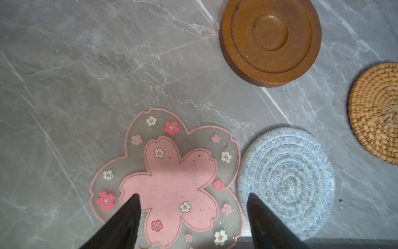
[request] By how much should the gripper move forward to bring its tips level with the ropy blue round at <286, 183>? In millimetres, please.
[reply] 40 millimetres
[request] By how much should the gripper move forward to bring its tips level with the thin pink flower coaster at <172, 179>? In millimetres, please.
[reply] 43 millimetres
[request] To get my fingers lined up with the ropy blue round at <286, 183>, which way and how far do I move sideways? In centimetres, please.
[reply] 9.7 centimetres to the right
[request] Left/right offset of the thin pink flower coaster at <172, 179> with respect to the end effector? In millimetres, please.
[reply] 21 millimetres to the left
